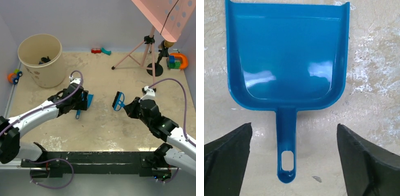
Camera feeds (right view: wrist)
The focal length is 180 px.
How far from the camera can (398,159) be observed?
0.077 metres

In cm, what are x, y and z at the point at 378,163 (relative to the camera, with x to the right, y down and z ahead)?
(3.1, 2.7, 7.0)

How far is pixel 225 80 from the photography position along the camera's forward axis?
0.199 metres

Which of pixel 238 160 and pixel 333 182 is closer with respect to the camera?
pixel 238 160

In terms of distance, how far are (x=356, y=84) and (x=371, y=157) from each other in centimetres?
13.8

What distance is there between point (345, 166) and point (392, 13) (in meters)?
0.174

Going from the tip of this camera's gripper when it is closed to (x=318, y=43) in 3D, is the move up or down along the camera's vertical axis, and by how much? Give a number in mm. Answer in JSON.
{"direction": "up", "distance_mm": 86}

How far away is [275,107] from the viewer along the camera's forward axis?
183 millimetres

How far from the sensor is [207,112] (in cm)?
20.5

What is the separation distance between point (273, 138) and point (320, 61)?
108mm

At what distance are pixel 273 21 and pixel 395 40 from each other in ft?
0.453

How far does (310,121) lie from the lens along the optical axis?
0.212 metres

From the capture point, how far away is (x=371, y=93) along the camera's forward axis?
20.9 centimetres

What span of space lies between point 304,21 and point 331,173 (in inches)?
7.37

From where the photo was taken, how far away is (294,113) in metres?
0.182

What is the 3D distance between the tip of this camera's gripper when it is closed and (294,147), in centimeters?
4.5

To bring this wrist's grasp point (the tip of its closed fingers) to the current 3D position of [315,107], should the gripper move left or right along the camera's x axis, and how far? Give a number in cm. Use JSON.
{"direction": "right", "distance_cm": 2.1}

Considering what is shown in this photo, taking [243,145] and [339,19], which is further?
[339,19]

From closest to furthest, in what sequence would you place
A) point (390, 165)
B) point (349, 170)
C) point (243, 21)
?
point (390, 165) → point (349, 170) → point (243, 21)

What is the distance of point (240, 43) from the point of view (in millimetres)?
188

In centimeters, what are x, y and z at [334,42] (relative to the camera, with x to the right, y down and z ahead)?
(3.6, -6.1, 19.4)

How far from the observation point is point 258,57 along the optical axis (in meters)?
0.192

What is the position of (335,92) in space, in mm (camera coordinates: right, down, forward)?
(38, -6, 195)

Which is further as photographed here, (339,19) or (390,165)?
(339,19)

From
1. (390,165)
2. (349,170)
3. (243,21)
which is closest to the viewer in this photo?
(390,165)

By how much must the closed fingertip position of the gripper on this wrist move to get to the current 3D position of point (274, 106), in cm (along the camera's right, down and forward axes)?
(-2.2, -1.6, 3.6)

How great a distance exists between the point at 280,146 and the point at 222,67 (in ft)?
0.356
